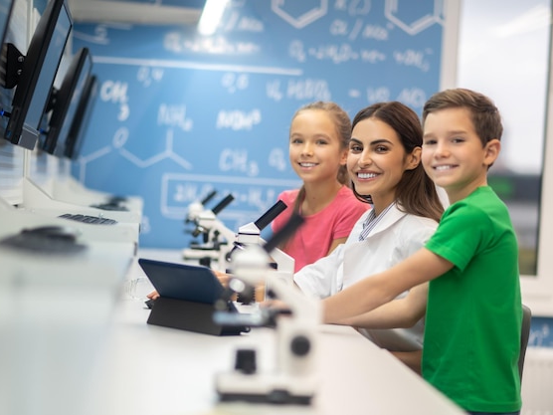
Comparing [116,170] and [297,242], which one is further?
[116,170]

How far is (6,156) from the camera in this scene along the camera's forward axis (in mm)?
2591

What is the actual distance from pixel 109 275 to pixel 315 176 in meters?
1.60

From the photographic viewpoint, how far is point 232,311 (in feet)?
5.83

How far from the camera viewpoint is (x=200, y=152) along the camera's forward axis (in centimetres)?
424

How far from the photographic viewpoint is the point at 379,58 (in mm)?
4308

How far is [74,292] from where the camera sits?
47.4 inches

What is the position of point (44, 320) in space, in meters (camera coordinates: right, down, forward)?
(-0.36, 0.18, 1.19)

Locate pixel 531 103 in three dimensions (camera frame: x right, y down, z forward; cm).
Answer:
(143, -58, 423)

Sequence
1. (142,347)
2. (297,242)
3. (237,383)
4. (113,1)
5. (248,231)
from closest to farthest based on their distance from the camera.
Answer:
(237,383)
(142,347)
(248,231)
(297,242)
(113,1)

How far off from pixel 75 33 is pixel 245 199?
4.29ft

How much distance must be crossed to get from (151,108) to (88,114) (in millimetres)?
527

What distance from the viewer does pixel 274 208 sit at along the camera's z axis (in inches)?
80.5

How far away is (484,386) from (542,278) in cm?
272

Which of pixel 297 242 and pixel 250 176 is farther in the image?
pixel 250 176

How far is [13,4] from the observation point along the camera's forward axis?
172cm

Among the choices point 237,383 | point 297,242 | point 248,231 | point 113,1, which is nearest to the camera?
point 237,383

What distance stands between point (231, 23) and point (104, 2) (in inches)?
30.1

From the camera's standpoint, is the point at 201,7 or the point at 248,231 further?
the point at 201,7

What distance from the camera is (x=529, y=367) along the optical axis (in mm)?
3822

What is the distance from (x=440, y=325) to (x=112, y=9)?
2.74 meters

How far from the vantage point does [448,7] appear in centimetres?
424

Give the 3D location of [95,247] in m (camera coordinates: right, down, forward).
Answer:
(-0.39, 0.08, 1.61)
